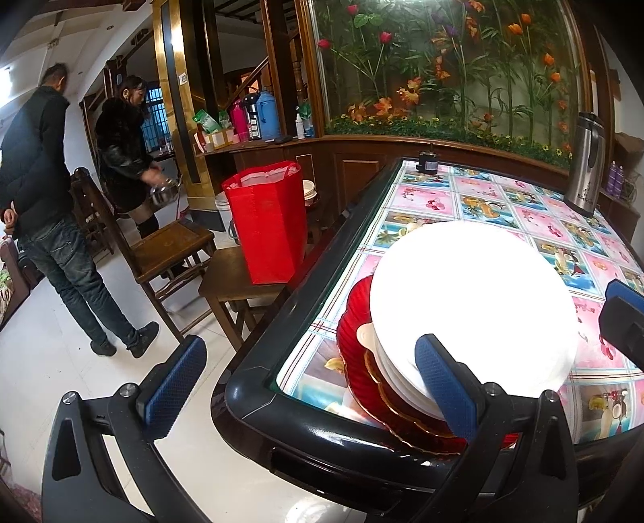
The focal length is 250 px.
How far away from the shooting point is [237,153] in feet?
5.142

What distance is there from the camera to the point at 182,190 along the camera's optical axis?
2.178 meters

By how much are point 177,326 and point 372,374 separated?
1.360 meters

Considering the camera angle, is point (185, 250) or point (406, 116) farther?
point (406, 116)

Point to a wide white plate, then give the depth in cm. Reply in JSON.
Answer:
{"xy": [475, 297], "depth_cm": 14.7}

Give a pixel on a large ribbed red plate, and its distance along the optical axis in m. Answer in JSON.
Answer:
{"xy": [354, 349], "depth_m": 0.166}

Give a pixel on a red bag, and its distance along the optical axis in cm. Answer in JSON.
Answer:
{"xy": [265, 221], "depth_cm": 61.3}

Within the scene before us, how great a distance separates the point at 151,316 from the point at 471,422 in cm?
168.9

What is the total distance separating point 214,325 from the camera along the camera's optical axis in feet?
4.016

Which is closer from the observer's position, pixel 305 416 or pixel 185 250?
pixel 305 416

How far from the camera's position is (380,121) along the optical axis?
1252 mm

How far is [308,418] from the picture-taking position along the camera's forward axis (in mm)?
160

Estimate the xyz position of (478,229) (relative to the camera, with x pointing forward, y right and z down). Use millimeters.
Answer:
(169, 139, -28)

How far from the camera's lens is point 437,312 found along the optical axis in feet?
0.474

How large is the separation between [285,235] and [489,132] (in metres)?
1.347

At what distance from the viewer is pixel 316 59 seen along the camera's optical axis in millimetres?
1140

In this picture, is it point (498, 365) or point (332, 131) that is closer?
point (498, 365)

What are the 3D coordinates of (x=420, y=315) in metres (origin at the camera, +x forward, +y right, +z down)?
(0.142, 0.069, 0.032)

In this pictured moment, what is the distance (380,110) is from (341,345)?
1467 millimetres

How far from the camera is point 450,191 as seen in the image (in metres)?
0.493
